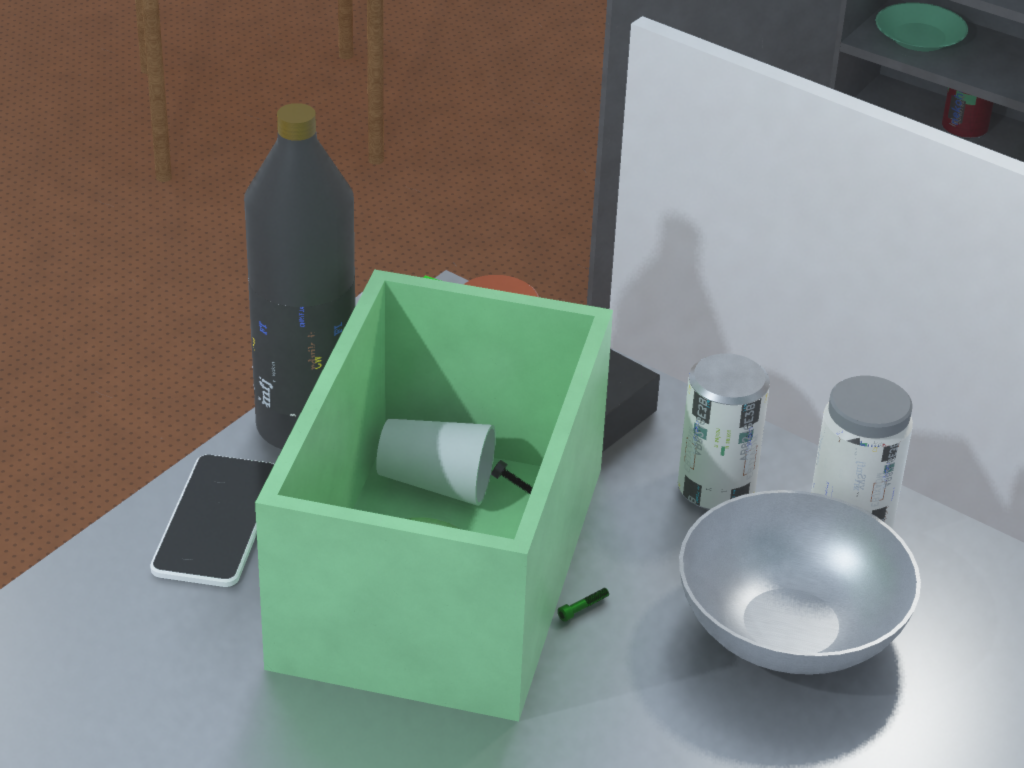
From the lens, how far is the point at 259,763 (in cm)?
158.5

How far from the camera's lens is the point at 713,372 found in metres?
1.77

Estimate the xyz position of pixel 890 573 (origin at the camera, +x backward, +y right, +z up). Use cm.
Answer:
(-171.5, 29.9, -15.0)

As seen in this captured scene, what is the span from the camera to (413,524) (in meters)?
1.54

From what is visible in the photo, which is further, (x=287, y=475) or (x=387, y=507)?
(x=387, y=507)

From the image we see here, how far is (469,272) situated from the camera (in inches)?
143.94

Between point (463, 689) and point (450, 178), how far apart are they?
2.34 metres

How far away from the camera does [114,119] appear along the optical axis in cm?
400.0

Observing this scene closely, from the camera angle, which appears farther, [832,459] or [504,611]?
[832,459]

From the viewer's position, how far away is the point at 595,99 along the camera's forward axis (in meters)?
4.11

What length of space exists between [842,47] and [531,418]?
176.2 cm

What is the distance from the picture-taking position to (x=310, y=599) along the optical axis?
5.248 feet

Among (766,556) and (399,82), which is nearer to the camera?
(766,556)

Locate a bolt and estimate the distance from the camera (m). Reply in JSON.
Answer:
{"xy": [510, 476], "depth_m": 1.812}

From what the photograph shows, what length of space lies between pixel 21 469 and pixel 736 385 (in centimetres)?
173.0

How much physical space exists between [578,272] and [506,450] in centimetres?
183.6

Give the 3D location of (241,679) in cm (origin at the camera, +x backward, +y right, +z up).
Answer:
(-165.0, -20.5, -22.4)

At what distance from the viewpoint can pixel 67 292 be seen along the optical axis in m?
3.57

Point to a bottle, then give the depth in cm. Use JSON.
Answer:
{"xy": [296, 269], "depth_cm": 174.2}
